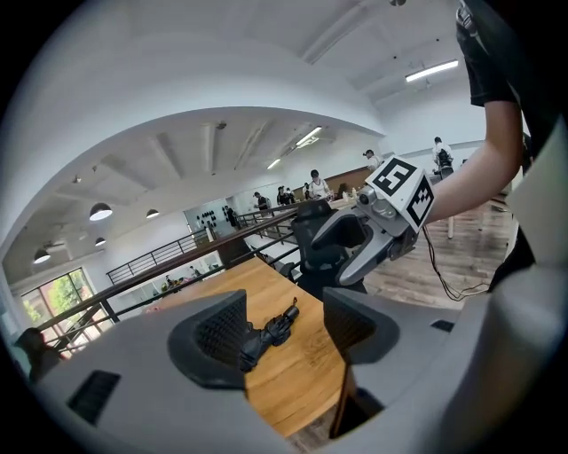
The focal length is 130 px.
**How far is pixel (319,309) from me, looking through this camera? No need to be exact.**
Approx. 42 cm.

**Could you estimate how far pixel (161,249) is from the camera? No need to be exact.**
Approx. 429 cm.

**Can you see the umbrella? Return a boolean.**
True

